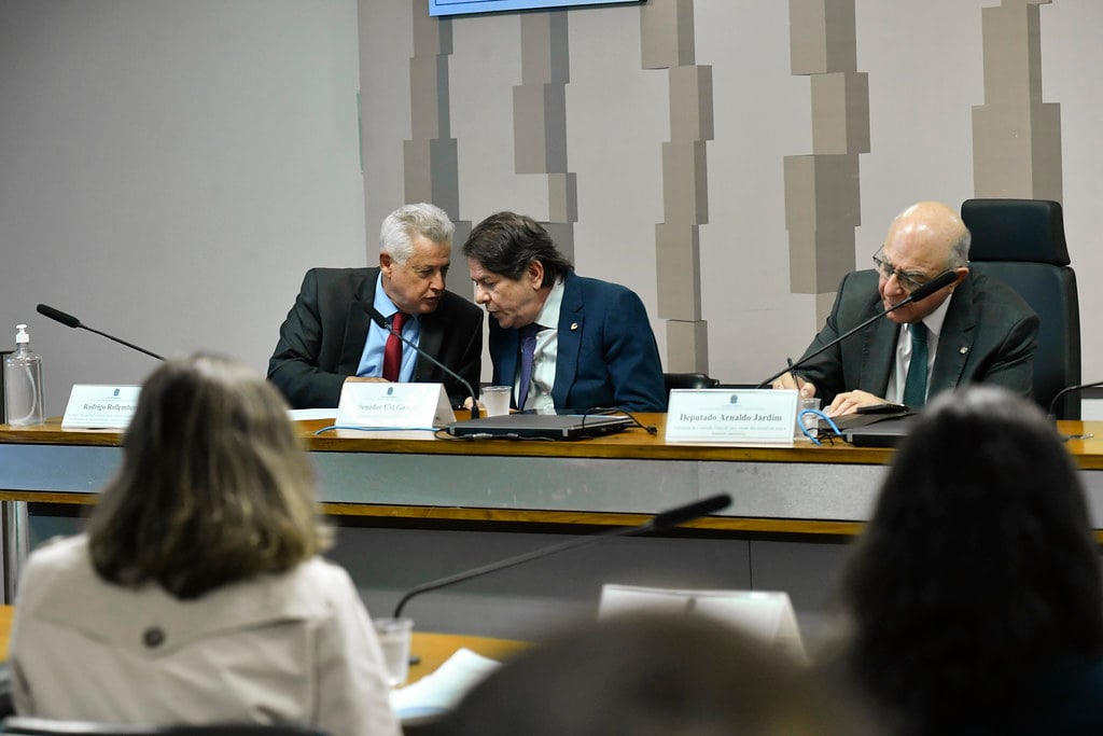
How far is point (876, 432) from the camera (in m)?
4.62
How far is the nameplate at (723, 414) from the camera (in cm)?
489.8
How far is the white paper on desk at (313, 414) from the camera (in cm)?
626.2
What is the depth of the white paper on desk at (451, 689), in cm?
297.5
